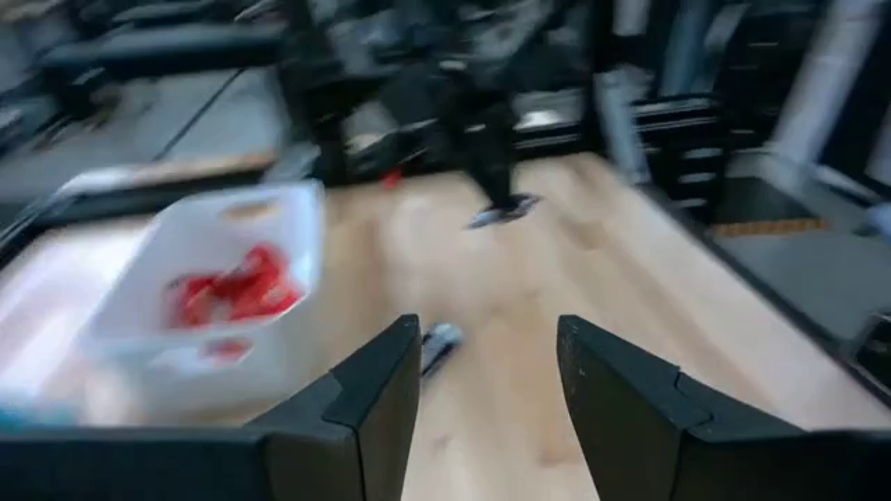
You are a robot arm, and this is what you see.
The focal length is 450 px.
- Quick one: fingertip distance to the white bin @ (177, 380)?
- 10.5 inches.
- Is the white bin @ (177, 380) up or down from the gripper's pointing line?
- Down.
